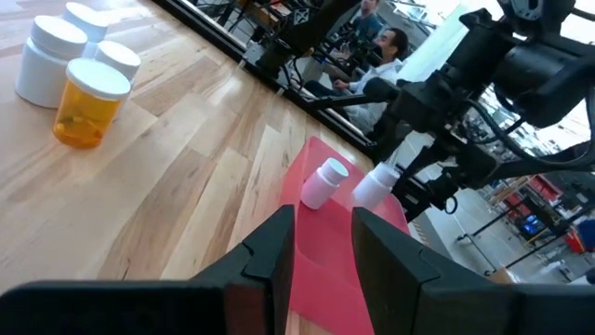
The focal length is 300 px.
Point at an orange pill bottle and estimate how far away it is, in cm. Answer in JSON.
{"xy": [98, 87], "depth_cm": 23.9}
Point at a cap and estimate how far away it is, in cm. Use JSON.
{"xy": [114, 55], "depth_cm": 27.9}
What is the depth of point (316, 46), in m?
0.668
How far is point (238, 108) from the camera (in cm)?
53.7
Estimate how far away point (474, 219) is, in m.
3.682
